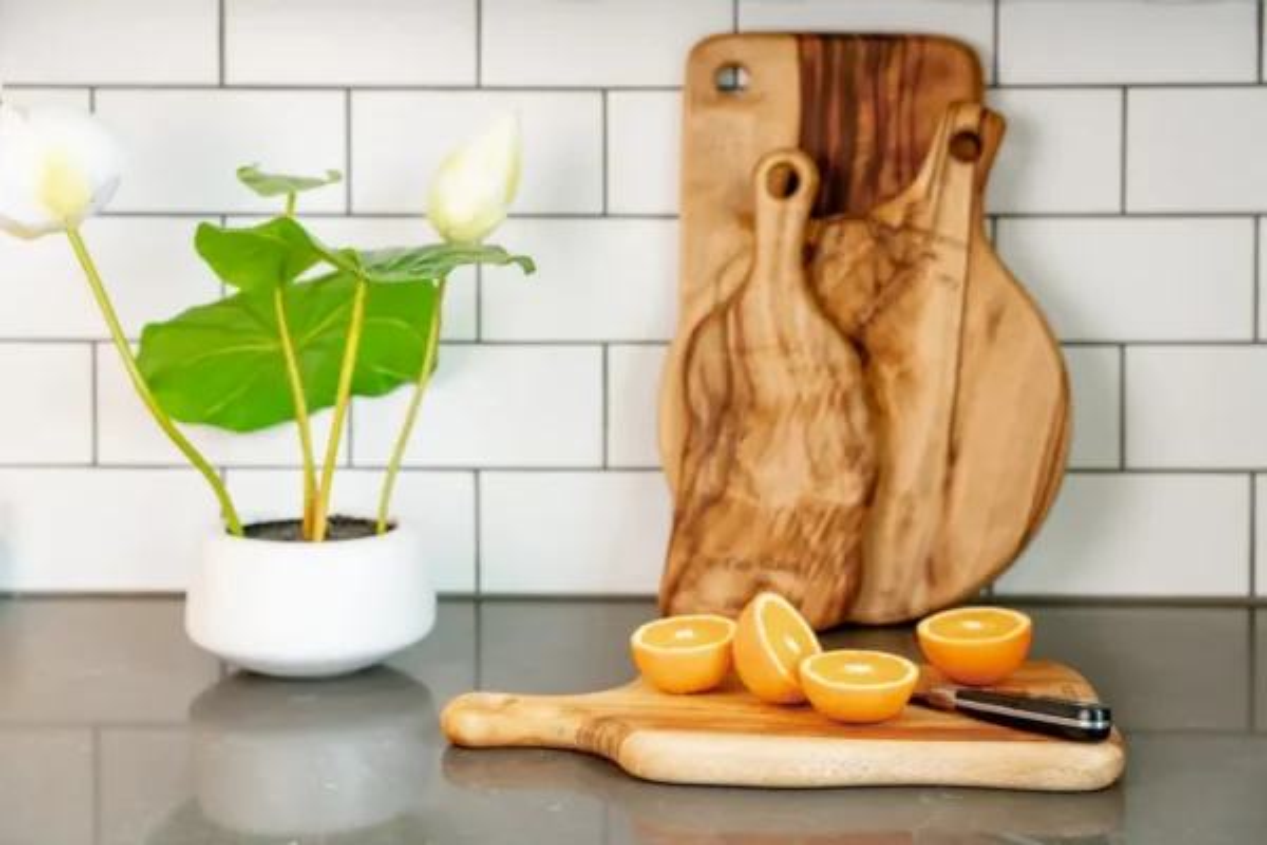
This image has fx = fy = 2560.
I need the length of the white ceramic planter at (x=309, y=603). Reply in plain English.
Based on the photo, the length of the white ceramic planter at (x=309, y=603) is estimated at 0.15 m.
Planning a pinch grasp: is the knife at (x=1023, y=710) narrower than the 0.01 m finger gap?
No
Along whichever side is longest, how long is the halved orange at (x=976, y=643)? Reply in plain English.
The object referred to as the halved orange at (x=976, y=643) is roughly 0.07 m long.
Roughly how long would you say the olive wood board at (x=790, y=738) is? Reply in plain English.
At its longest, the olive wood board at (x=790, y=738) measures roughly 0.37 m.
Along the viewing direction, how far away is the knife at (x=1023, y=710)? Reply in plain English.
By my estimate, the knife at (x=1023, y=710) is 1.42 m from the camera.
